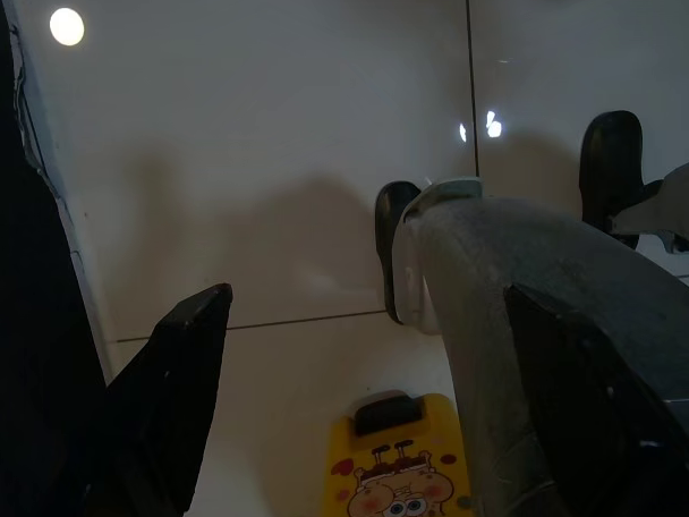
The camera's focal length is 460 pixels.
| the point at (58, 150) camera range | 52 cm |
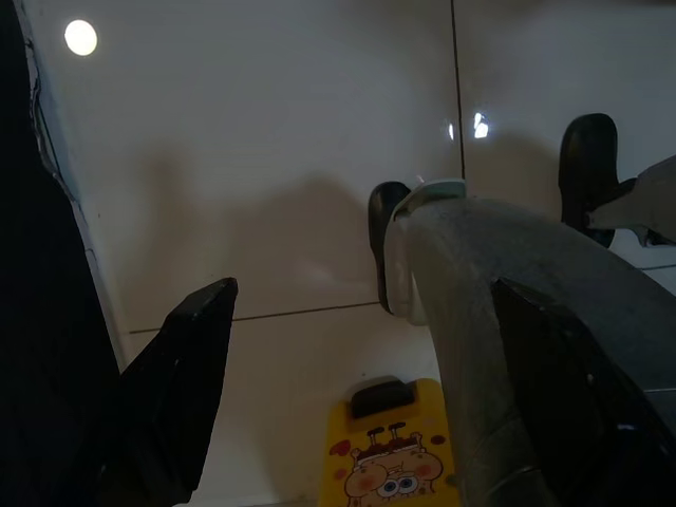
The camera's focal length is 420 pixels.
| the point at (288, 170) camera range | 55 cm |
